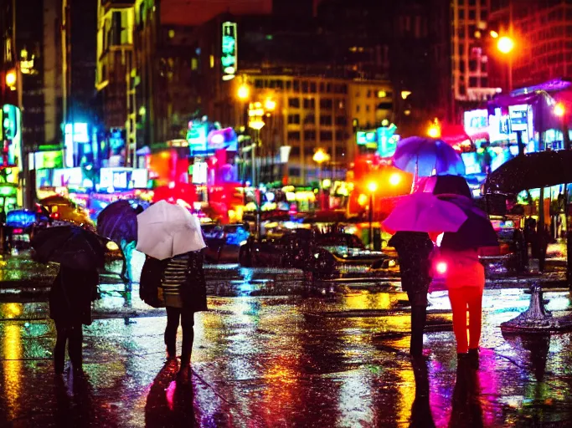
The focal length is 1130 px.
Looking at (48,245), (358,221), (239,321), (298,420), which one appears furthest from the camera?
(358,221)

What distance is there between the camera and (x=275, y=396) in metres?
9.60

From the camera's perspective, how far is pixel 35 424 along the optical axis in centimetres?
839

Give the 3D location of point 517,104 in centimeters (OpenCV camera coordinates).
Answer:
(948, -452, 4628)

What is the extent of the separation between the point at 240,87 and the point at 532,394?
4358 centimetres

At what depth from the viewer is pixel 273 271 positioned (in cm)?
3064

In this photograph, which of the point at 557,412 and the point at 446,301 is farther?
the point at 446,301

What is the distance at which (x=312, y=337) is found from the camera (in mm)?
14145

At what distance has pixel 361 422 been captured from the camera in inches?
330

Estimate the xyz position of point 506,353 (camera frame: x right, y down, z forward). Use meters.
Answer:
(2.41, 1.53, 12.35)

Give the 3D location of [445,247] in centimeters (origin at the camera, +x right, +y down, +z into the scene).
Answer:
(167, 35, 1177)

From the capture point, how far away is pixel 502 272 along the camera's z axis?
29214 millimetres

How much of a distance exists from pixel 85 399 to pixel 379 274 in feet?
60.2

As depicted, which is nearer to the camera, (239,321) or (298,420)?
(298,420)

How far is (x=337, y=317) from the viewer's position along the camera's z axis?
668 inches

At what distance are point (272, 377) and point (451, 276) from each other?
2.28 metres

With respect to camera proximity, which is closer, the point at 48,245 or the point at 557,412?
the point at 557,412

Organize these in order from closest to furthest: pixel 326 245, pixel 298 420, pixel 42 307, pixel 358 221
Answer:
pixel 298 420 → pixel 42 307 → pixel 326 245 → pixel 358 221

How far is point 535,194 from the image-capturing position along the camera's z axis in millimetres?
69846

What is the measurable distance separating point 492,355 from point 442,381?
191 centimetres

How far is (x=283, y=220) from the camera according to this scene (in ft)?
208

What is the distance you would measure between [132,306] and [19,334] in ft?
15.3

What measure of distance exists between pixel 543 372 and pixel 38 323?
8.21 meters
